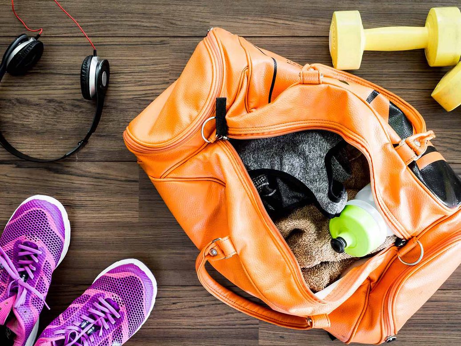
The gray folded shirt at pixel (297, 170) is how far from the camera (mm)? Number only. 702
depth from camera for the brown towel at pixel (317, 246)
Use mm. Number only. 719
What's the range from the camera to the water bottle at pixel (359, 226) (mm)? Number only. 647
Between the gray folded shirt at pixel (297, 170) and the water bottle at pixel (359, 226), what's the distance (mm)? Number only. 119
